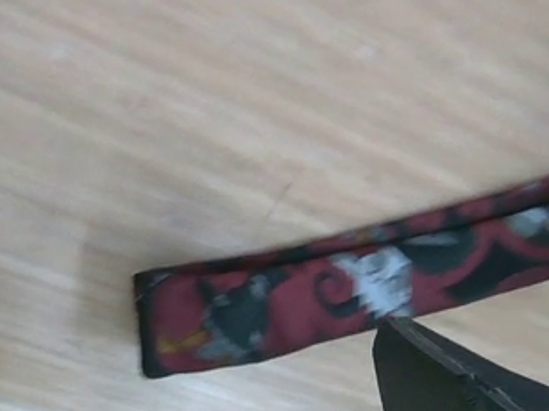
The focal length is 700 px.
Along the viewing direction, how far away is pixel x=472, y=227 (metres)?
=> 0.309m
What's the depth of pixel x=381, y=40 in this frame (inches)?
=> 11.8in
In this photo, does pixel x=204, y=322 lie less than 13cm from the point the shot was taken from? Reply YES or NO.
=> NO
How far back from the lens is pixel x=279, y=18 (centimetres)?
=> 28.0cm
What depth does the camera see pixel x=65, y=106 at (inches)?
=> 9.5in
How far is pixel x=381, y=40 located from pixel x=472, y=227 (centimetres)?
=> 8.7cm
